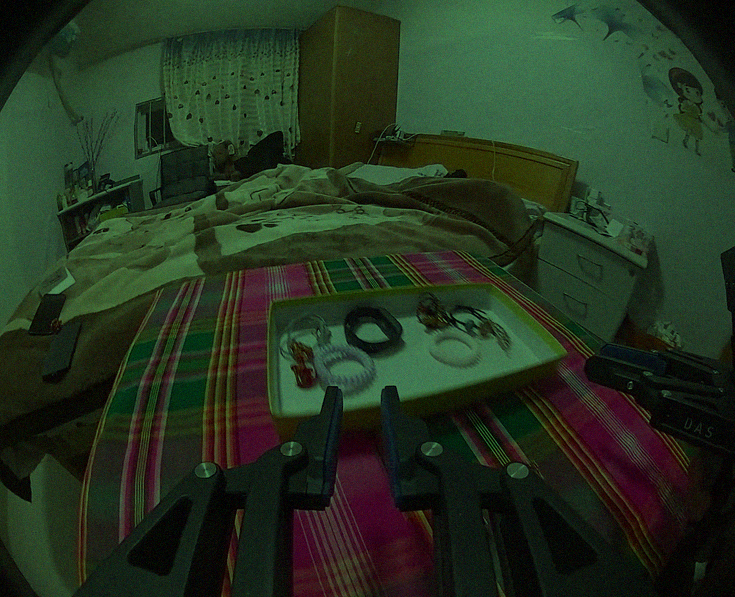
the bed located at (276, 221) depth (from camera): 0.826 m
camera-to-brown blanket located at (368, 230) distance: 0.782 m
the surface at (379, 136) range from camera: 1.768 m
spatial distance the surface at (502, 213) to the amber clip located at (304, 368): 0.892 m
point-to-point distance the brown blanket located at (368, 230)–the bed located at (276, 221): 0.299 m
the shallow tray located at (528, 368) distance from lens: 0.219 m
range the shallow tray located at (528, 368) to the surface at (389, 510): 0.167 m
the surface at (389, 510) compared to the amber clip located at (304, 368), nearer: the surface at (389, 510)
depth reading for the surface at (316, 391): 0.232 m
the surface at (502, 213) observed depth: 0.834 m
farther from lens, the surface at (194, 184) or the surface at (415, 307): the surface at (194, 184)
